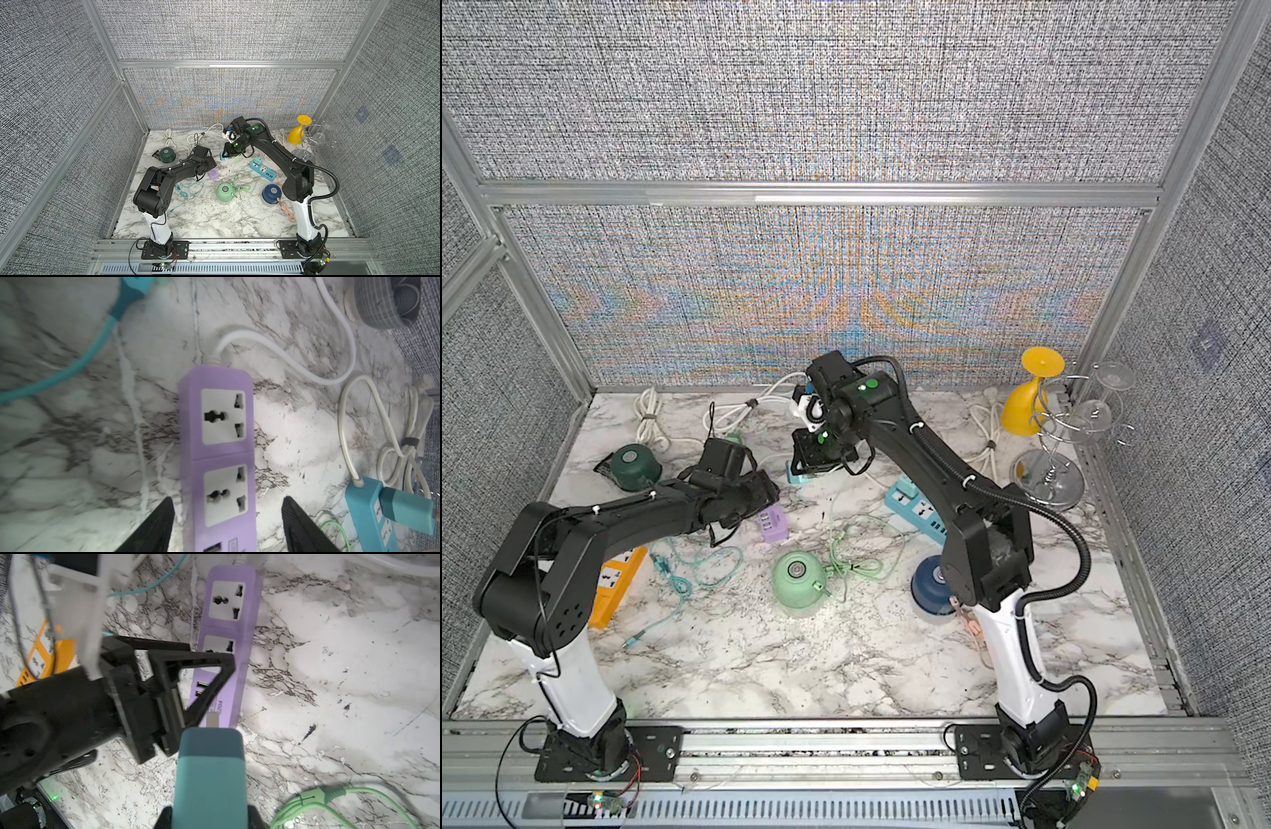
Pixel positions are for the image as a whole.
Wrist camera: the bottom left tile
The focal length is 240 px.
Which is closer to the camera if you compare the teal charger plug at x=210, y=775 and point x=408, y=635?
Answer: the teal charger plug at x=210, y=775
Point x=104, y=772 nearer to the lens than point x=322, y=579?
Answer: no
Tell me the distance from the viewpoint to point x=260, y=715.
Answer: 256 mm
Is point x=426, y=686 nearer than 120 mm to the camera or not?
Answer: no
